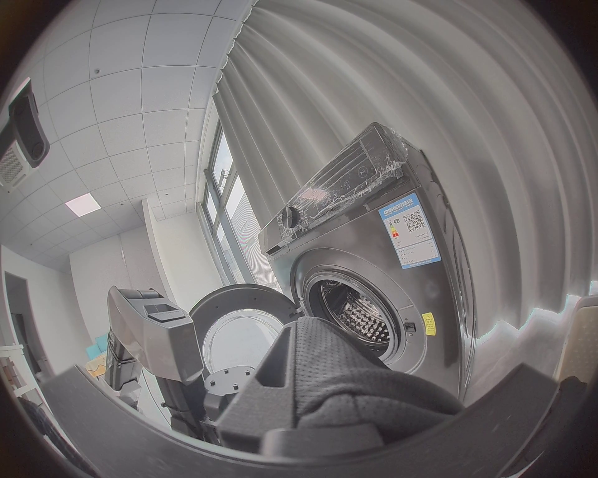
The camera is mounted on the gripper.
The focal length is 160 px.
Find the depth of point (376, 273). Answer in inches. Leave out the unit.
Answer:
11.6
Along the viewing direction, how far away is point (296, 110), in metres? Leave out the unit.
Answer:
0.790
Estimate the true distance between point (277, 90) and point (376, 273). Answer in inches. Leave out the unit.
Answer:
46.9
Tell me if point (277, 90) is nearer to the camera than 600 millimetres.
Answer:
no
